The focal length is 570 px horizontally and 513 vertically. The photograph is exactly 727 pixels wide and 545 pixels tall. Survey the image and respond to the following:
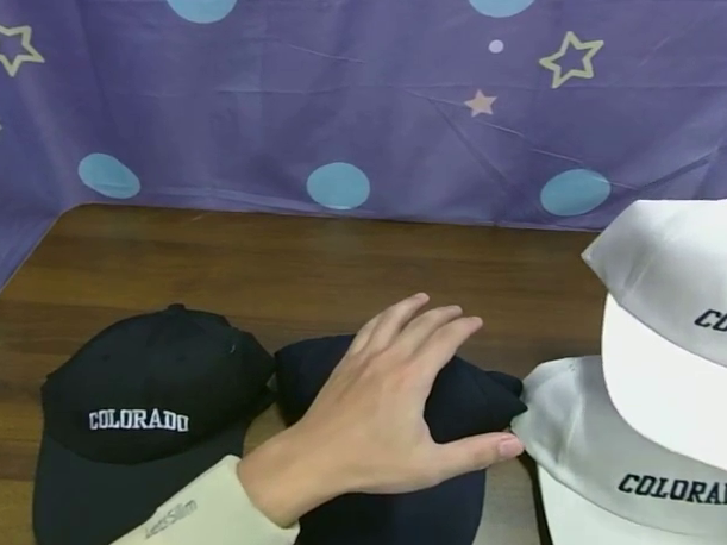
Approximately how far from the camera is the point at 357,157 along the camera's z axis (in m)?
0.711

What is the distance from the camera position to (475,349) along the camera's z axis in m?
0.615

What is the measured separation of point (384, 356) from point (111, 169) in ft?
1.753

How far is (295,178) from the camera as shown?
2.419 ft

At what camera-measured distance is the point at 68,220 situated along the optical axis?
76.0 cm

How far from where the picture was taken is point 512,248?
2.558ft

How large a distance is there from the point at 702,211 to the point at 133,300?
550 millimetres

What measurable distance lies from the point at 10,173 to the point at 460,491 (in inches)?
23.81

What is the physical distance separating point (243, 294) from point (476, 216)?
0.344 meters

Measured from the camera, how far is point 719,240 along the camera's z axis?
39.2 cm

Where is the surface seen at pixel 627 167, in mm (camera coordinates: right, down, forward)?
(332, -148, 723)

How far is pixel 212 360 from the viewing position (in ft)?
1.542

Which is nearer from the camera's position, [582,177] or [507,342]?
[507,342]

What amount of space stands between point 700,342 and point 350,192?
456 mm

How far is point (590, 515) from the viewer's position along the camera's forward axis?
1.501ft

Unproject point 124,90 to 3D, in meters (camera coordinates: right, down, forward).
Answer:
(-0.280, -0.237, 0.634)

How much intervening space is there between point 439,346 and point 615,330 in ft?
0.498

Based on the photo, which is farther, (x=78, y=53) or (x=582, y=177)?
(x=582, y=177)

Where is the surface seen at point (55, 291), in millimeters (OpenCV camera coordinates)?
(-354, 25, 638)

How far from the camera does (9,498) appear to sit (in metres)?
0.480
